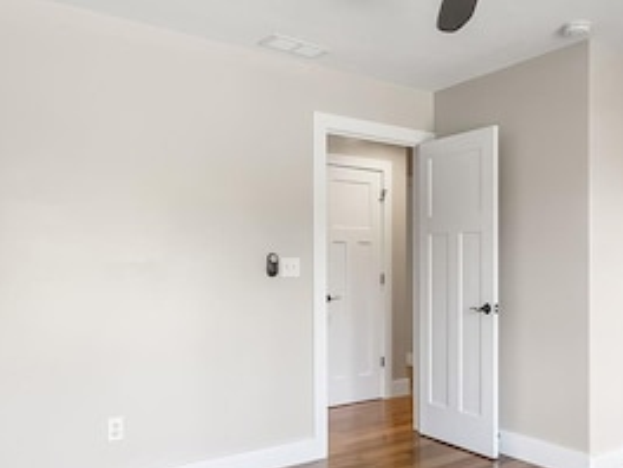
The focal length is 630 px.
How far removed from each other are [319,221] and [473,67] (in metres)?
1.36

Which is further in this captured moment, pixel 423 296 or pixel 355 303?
pixel 355 303

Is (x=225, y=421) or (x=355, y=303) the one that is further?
(x=355, y=303)

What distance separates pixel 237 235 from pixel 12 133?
1.13 metres

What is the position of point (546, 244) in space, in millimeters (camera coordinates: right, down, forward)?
(1397, 60, 3539)

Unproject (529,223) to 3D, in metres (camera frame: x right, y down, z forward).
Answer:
(1.34, -0.07, 3.66)

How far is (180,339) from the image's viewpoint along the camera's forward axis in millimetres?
3680

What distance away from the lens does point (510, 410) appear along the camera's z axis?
12.3 ft

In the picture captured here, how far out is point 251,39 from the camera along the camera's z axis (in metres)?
3.74

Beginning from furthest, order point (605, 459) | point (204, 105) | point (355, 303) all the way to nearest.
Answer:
1. point (355, 303)
2. point (204, 105)
3. point (605, 459)

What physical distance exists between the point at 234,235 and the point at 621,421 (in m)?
2.49

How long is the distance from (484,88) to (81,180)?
7.80ft

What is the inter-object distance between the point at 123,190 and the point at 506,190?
2.14 m

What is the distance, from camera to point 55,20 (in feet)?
11.5

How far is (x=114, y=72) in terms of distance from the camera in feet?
11.8

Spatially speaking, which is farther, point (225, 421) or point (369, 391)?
point (369, 391)

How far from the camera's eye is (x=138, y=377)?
11.7 feet

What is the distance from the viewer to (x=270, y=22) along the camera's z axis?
347 cm

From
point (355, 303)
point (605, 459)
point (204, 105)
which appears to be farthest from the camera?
point (355, 303)

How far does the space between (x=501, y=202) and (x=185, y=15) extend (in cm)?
202

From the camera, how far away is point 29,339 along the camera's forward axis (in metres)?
3.36

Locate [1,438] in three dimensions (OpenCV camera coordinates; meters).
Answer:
(-1.35, 0.95, 3.29)

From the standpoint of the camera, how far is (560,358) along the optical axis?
340 cm
